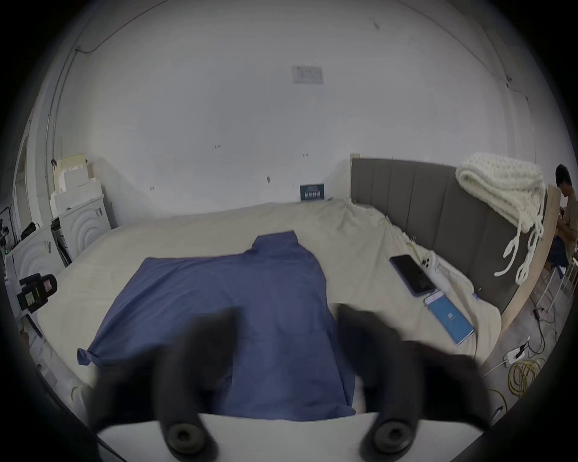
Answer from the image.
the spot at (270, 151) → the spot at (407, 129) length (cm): 117.5
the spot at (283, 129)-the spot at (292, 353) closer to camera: spot at (292, 353)
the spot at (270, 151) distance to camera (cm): 108.8
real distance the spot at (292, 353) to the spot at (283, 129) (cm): 120.1
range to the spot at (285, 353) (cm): 24.9
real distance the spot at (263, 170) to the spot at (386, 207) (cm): 82.2
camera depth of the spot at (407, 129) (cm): 105.2
